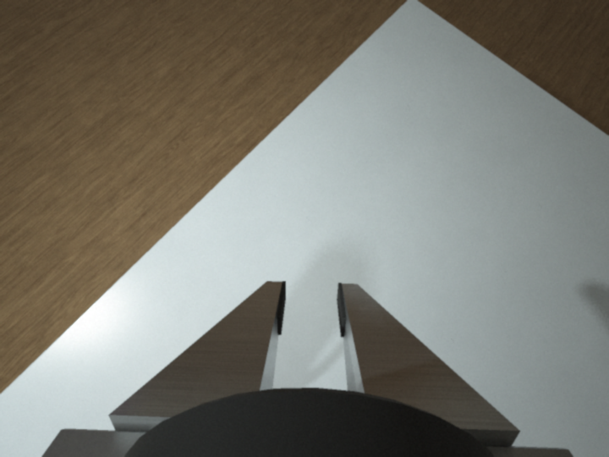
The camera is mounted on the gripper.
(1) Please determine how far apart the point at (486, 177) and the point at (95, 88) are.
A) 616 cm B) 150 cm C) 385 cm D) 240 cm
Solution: B)
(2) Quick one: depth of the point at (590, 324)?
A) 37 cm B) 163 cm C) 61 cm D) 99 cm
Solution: A)
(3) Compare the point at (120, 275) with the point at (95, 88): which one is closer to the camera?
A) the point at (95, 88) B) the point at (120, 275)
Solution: B)
